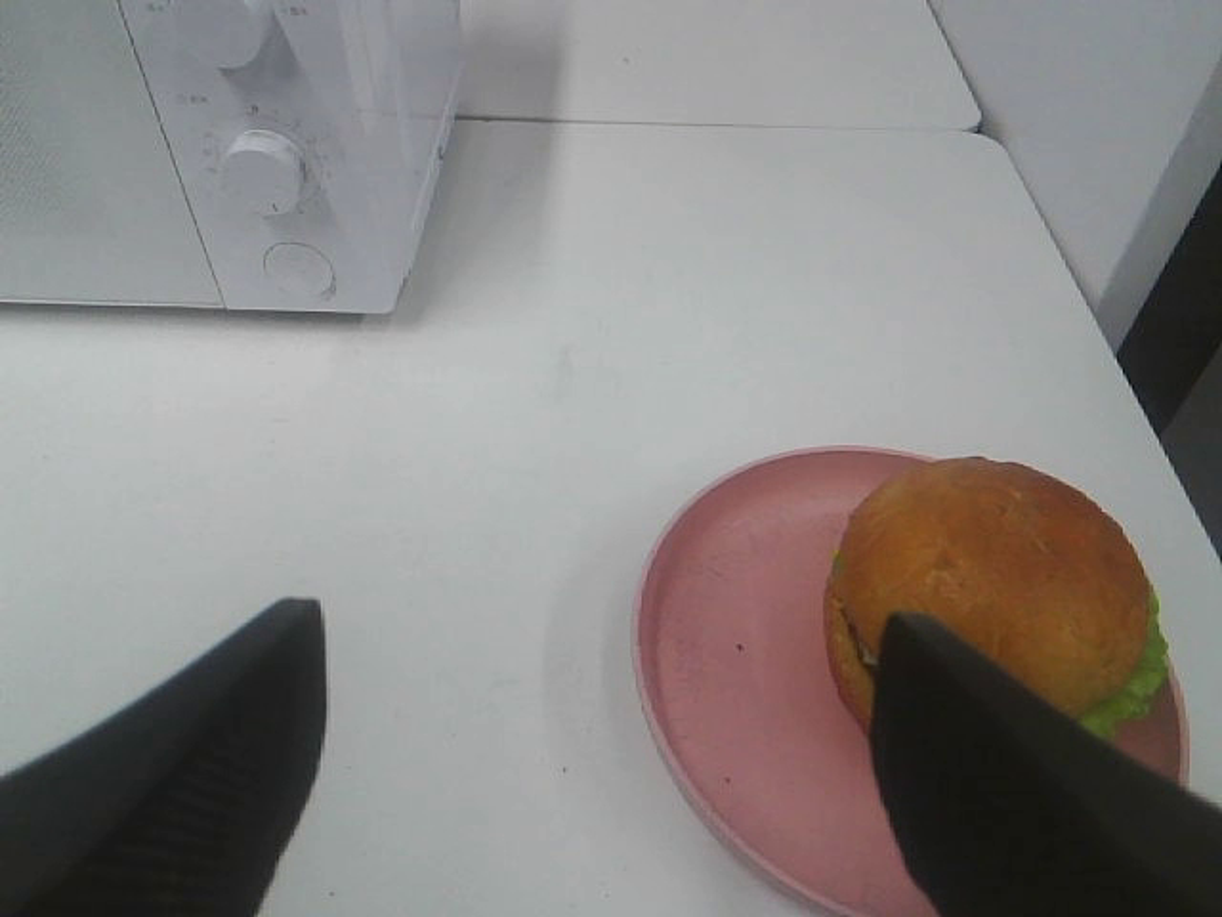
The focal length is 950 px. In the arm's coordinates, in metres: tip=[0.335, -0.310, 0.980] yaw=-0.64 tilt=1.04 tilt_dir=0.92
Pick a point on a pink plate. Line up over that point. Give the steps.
Pink plate: at (760, 744)
Going straight down, the gripper lands: below the picture
Error right in the picture ~ 0.065 m
Error up in the picture ~ 0.081 m
Picture right, in the arm's axes = (cos(yaw), sin(yaw)) = (cos(-0.64), sin(-0.64)) = (0.802, -0.597)
Picture up, in the arm's axes = (-sin(yaw), cos(yaw)) = (0.597, 0.802)
Move = error right * picture right + error up * picture up = 0.065 * (0.802, -0.597) + 0.081 * (0.597, 0.802) = (0.100, 0.026) m
New position = tip + move = (0.335, -0.310) + (0.100, 0.026) = (0.435, -0.284) m
Distance to move = sqrt(0.100**2 + 0.026**2) = 0.103 m
Lined up to begin with (within 0.02 m)? 0.103 >= 0.02, so no
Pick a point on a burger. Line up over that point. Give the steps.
Burger: at (986, 545)
Going straight down, the gripper lands: below the picture
Error right in the picture ~ 0.128 m
Error up in the picture ~ 0.111 m
Picture right, in the arm's axes = (cos(yaw), sin(yaw)) = (cos(-0.64), sin(-0.64)) = (0.802, -0.597)
Picture up, in the arm's axes = (-sin(yaw), cos(yaw)) = (0.597, 0.802)
Move = error right * picture right + error up * picture up = 0.128 * (0.802, -0.597) + 0.111 * (0.597, 0.802) = (0.169, 0.013) m
New position = tip + move = (0.335, -0.310) + (0.169, 0.013) = (0.504, -0.297) m
Distance to move = sqrt(0.169**2 + 0.013**2) = 0.169 m
Lined up to begin with (within 0.02 m)? 0.169 >= 0.02, so no
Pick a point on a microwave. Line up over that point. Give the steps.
Microwave: at (210, 153)
Going straight down, the gripper lands: below the picture
Error right in the picture ~ -0.181 m
Error up in the picture ~ 0.337 m
Picture right, in the arm's axes = (cos(yaw), sin(yaw)) = (cos(-0.64), sin(-0.64)) = (0.802, -0.597)
Picture up, in the arm's axes = (-sin(yaw), cos(yaw)) = (0.597, 0.802)
Move = error right * picture right + error up * picture up = -0.181 * (0.802, -0.597) + 0.337 * (0.597, 0.802) = (0.056, 0.378) m
New position = tip + move = (0.335, -0.310) + (0.056, 0.378) = (0.391, 0.068) m
Distance to move = sqrt(0.056**2 + 0.378**2) = 0.382 m
Lined up to begin with (within 0.02 m)? 0.382 >= 0.02, so no
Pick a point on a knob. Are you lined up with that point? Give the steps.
Knob: at (222, 33)
Going straight down, the gripper lands: below the picture
Error right in the picture ~ -0.154 m
Error up in the picture ~ 0.326 m
Picture right, in the arm's axes = (cos(yaw), sin(yaw)) = (cos(-0.64), sin(-0.64)) = (0.802, -0.597)
Picture up, in the arm's axes = (-sin(yaw), cos(yaw)) = (0.597, 0.802)
Move = error right * picture right + error up * picture up = -0.154 * (0.802, -0.597) + 0.326 * (0.597, 0.802) = (0.071, 0.353) m
New position = tip + move = (0.335, -0.310) + (0.071, 0.353) = (0.406, 0.043) m
Distance to move = sqrt(0.071**2 + 0.353**2) = 0.360 m
Lined up (within 0.02 m)? 0.360 >= 0.02, so no
